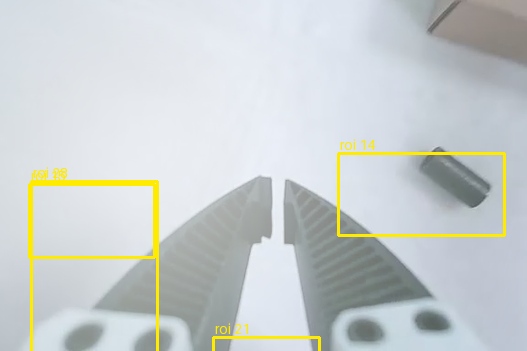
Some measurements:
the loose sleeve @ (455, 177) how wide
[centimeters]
1.7 centimetres.
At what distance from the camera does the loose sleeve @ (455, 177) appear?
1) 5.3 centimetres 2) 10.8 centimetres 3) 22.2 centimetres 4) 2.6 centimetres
3)
